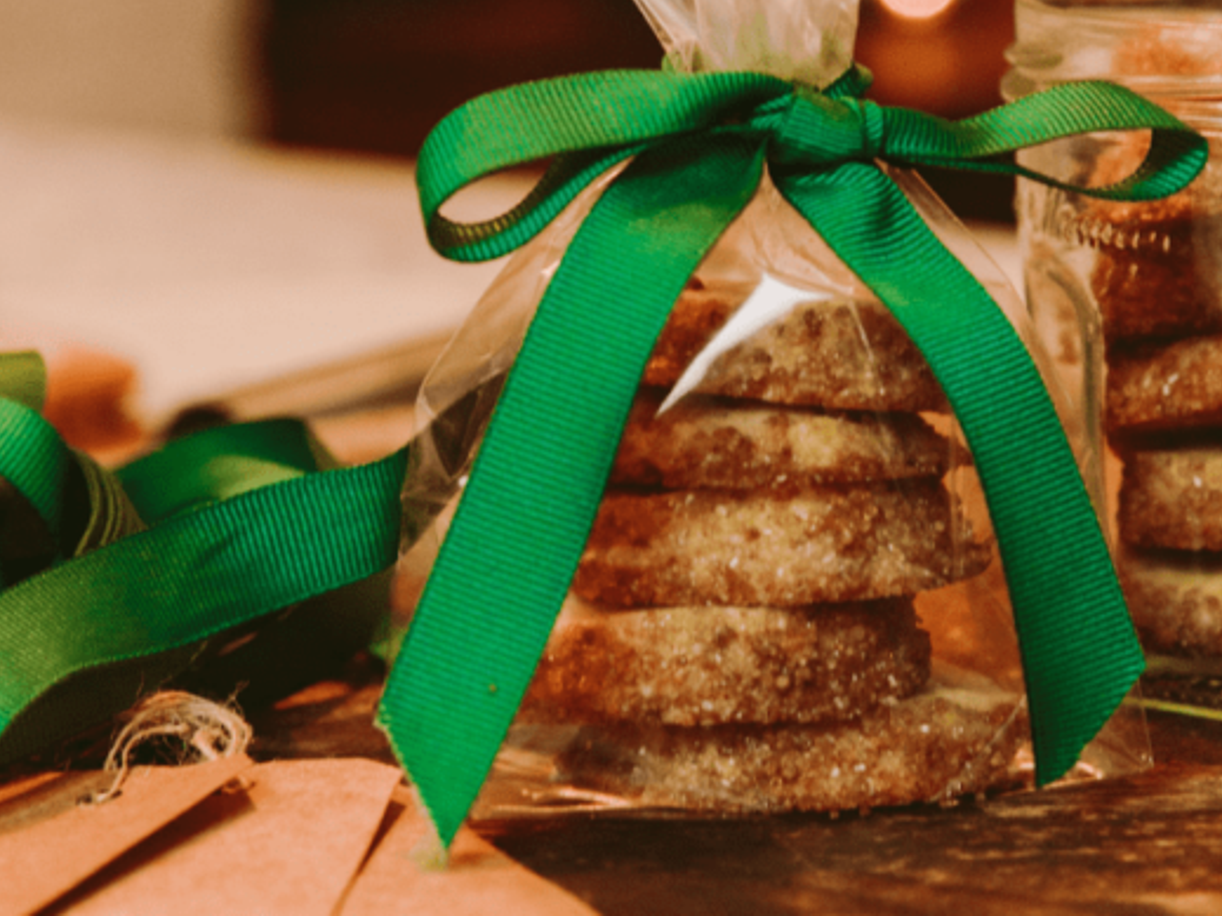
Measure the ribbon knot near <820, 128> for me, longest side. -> 0.016 m
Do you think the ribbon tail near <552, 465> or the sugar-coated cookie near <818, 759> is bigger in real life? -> The ribbon tail
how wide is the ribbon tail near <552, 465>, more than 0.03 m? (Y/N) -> N
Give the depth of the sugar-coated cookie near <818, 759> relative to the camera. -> 0.358 m
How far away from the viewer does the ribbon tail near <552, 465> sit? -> 0.351 m
